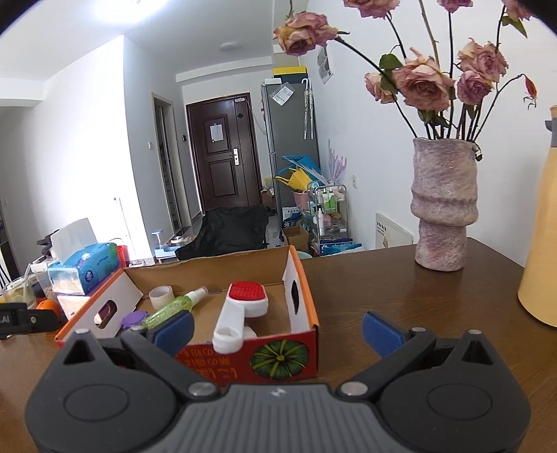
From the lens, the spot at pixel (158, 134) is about 10.2 ft away.
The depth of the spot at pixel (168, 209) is 10.8 ft.
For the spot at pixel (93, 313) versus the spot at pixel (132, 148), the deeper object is the spot at pixel (132, 148).
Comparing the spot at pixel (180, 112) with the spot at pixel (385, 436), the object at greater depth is the spot at pixel (180, 112).
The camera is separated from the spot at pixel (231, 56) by 10.6 ft.
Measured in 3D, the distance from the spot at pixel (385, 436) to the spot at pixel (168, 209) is 12.0 ft.
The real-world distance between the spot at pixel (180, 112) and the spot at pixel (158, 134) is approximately 3.3 ft.
